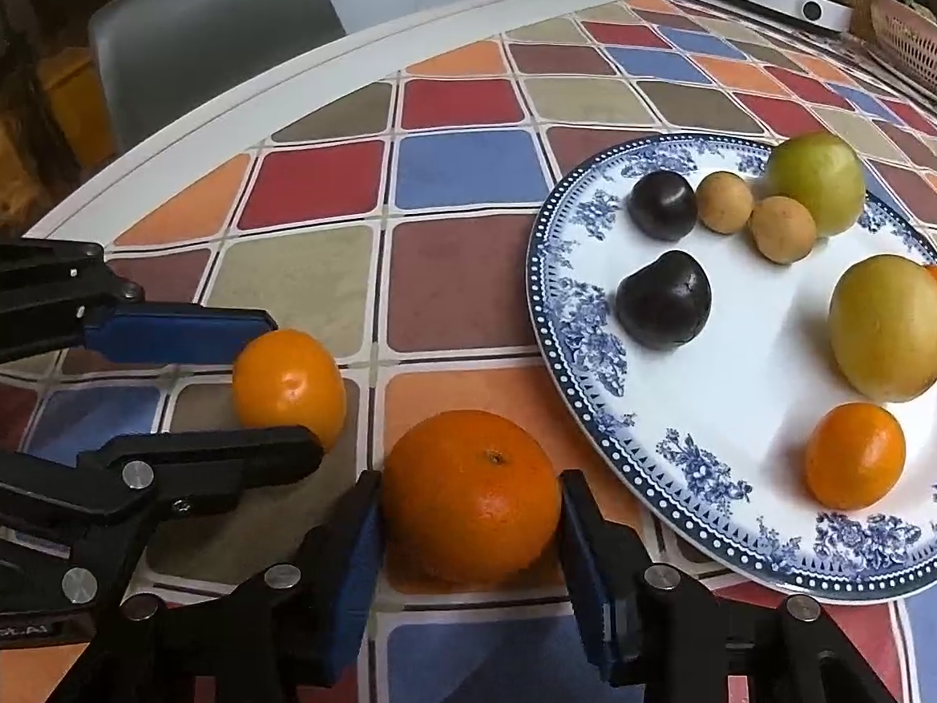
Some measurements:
In photo terms, if a rope tied to the blue-and-white plate at (705, 426) is pulled leftwards, does the blue-and-white plate at (705, 426) move toward the centre or away from the centre?
toward the centre
If the picture were mirrored horizontally, on which side of the orange at (470, 484) would the tangerine at (287, 379) show up, left or right?
right
Which arrow key, right or left, moves a cursor on this image from the tangerine at (287, 379) toward the orange at (470, 484)?
right
